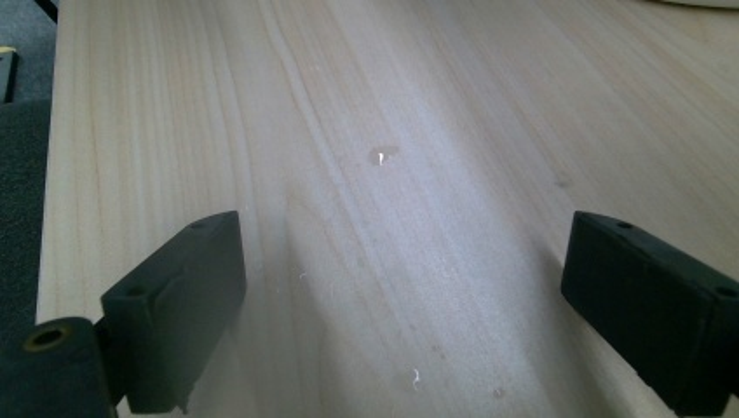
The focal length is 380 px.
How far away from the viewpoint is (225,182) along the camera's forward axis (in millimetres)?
116

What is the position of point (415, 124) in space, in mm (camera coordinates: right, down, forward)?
(16, -28, 126)

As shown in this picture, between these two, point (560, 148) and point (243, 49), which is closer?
point (560, 148)

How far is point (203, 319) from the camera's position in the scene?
0.069 meters

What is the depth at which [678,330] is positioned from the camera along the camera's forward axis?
60 millimetres

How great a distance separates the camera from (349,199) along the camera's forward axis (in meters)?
0.113

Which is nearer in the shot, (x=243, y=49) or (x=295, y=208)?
(x=295, y=208)

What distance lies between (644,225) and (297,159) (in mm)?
105

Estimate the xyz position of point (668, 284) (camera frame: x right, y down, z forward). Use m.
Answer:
(0.049, 0.012, 0.061)

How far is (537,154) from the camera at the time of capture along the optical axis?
120mm

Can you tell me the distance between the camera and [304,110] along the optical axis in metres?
0.129

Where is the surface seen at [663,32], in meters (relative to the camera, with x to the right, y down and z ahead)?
(0.116, -0.069, 0.148)

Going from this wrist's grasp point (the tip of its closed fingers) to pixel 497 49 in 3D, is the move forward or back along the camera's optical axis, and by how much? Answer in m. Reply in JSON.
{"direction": "forward", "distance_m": 0.031}

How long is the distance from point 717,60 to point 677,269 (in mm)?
129

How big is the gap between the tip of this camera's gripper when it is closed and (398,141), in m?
0.030

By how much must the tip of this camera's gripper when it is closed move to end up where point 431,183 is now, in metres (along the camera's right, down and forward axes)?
(0.010, -0.014, 0.003)

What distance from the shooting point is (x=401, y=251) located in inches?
4.13

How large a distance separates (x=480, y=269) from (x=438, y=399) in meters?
0.035

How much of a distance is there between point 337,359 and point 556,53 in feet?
0.440

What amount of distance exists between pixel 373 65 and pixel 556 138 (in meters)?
0.069

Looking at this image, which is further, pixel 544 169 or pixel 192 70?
pixel 192 70

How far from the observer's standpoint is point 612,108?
0.129 meters

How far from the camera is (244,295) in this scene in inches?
3.93

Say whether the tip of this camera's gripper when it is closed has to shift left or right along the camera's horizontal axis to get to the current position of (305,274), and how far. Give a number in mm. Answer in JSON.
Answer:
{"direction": "left", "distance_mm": 26}

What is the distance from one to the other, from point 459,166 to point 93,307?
0.359ft
